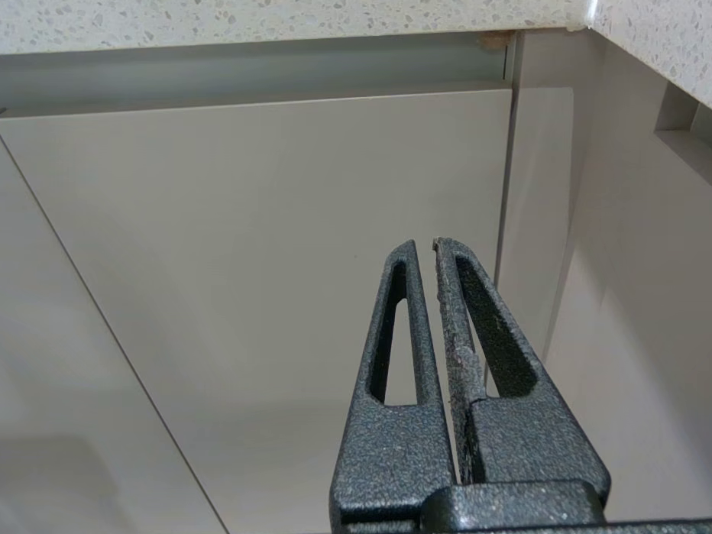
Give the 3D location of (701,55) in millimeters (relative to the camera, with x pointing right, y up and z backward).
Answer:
(122, 75, -163)

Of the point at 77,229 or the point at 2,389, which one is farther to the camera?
the point at 2,389

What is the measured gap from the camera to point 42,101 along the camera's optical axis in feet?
1.107

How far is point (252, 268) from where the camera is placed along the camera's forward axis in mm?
396

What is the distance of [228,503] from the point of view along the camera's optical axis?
0.624 metres

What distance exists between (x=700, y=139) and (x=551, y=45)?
0.101 metres

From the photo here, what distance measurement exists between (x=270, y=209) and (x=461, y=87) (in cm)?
15.5

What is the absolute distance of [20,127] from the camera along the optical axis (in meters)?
0.331

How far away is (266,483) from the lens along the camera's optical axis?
58.6cm

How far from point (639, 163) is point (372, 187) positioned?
16.4cm

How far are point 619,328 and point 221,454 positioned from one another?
0.436m

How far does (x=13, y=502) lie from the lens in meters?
0.630

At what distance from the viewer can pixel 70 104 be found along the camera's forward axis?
0.339 m

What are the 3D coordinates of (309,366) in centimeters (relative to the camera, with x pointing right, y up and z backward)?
(-4.1, -9.1, -45.8)

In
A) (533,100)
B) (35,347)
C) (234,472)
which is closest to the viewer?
(533,100)

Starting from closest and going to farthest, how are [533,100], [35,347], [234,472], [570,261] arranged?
[533,100] < [570,261] < [35,347] < [234,472]

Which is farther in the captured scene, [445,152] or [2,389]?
[2,389]

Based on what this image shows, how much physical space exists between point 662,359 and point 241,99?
11.82 inches

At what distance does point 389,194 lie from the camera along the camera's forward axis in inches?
13.42

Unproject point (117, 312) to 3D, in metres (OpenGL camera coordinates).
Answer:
(-0.199, -0.039, -0.430)

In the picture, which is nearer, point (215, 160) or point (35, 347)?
point (215, 160)

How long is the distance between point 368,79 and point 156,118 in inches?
5.39

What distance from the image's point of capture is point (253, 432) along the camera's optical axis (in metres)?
0.520
